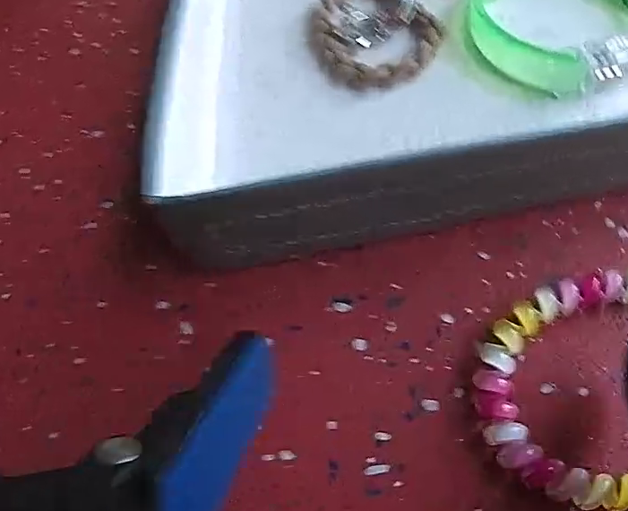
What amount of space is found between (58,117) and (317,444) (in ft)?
0.576

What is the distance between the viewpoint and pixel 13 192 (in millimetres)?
203

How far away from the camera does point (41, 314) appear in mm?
170

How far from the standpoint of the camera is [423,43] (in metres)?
0.182

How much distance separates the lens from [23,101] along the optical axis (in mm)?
233

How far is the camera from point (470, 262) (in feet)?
0.481

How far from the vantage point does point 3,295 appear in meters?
0.178

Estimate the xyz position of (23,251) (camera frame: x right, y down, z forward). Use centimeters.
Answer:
(-10.8, 0.2, 18.5)

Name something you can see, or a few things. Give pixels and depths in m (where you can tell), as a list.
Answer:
- green bangle [567, 23]
- braided rope bracelet [374, 32]
- grey tray [531, 176]: 0.132 m

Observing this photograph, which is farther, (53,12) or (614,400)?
(53,12)

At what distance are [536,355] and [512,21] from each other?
0.421 ft

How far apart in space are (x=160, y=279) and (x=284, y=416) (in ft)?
0.191

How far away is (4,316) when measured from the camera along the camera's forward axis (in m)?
0.173

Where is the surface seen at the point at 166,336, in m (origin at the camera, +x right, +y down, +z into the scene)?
(-0.043, 0.024, 0.156)

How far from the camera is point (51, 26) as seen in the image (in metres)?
0.266

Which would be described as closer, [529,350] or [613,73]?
[529,350]

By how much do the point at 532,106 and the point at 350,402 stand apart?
0.109m

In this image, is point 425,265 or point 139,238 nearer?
point 425,265
